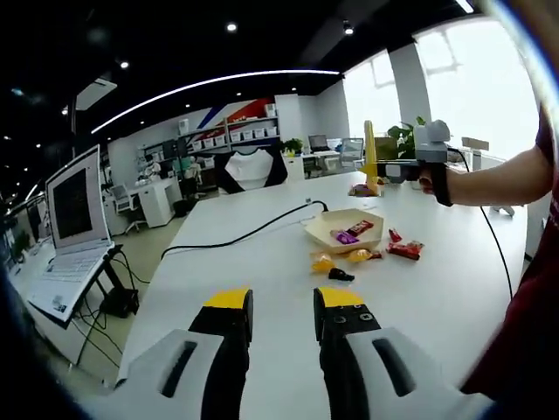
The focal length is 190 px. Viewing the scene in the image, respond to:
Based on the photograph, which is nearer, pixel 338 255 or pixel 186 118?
pixel 338 255

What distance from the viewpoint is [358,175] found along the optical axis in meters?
1.12

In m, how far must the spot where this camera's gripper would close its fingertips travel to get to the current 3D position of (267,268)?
0.28

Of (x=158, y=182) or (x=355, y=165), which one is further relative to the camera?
(x=158, y=182)

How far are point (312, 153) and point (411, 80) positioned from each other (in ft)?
7.22

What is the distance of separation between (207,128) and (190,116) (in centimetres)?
65.0

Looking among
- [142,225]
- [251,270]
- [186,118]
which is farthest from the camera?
[186,118]

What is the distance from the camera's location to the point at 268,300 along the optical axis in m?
0.29

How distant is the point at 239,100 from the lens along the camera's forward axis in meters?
4.46

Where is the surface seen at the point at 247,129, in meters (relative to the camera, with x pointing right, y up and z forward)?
(-1.026, 2.148, 4.651)

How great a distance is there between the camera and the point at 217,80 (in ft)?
9.12

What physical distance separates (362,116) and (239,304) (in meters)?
4.13

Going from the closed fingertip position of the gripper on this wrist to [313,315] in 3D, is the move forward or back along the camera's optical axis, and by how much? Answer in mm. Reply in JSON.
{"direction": "forward", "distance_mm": 126}

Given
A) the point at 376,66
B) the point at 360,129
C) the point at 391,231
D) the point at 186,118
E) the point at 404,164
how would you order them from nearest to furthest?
the point at 404,164 → the point at 391,231 → the point at 376,66 → the point at 360,129 → the point at 186,118

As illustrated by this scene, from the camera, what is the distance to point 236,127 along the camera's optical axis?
180.35 inches

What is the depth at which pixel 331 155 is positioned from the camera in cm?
292.1

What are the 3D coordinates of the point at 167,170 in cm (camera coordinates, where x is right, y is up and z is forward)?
(-320.0, 101.3, 418.3)

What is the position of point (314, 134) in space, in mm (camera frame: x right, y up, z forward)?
(876, 2149, 5061)

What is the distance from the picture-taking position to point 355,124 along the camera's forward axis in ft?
11.81

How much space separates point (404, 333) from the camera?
17.2cm

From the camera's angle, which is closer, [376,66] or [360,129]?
[376,66]

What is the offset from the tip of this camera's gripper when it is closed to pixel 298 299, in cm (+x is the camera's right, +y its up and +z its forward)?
(2.5, -10.7, 16.3)

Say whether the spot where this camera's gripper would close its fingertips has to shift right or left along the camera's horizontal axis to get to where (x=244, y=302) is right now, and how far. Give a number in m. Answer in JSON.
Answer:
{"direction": "left", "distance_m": 0.020}

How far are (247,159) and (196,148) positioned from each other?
412.2cm

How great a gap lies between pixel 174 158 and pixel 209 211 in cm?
325.5

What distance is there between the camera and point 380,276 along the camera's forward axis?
300mm

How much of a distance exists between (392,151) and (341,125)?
12.540ft
